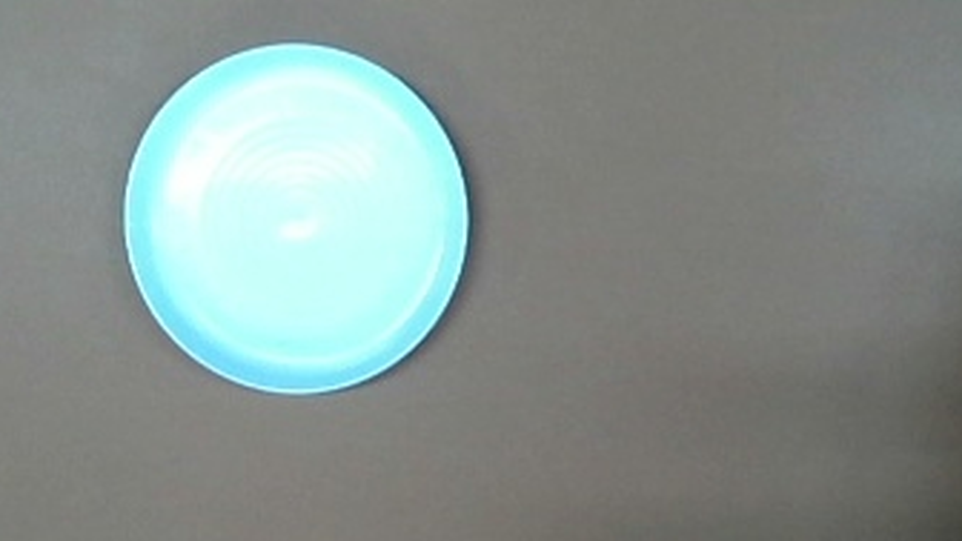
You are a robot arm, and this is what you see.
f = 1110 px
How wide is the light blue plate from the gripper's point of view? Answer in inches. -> 7.2
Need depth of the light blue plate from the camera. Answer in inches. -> 23.6
